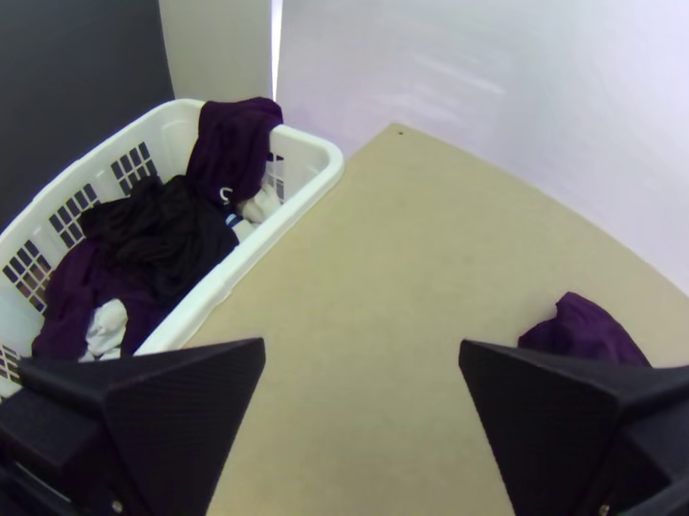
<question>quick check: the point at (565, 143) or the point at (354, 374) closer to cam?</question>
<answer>The point at (354, 374)</answer>
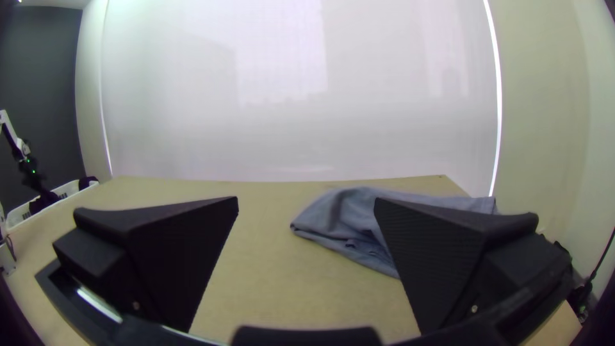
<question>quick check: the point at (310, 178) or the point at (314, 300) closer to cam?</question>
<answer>The point at (314, 300)</answer>
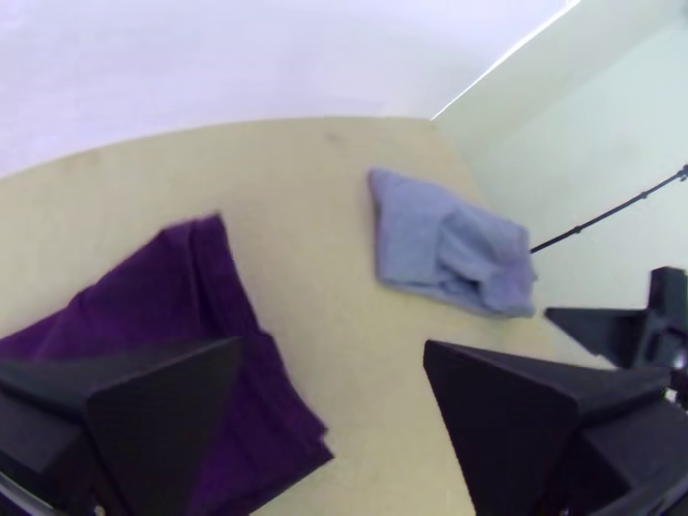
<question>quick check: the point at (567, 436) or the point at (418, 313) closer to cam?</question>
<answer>The point at (567, 436)</answer>
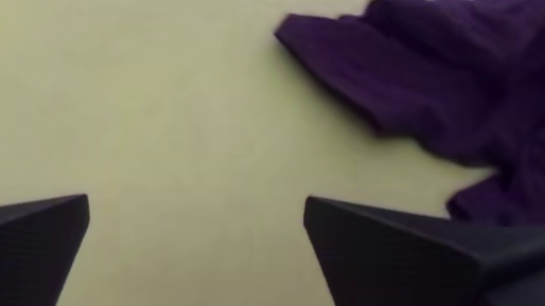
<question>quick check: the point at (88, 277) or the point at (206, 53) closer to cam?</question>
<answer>The point at (88, 277)</answer>
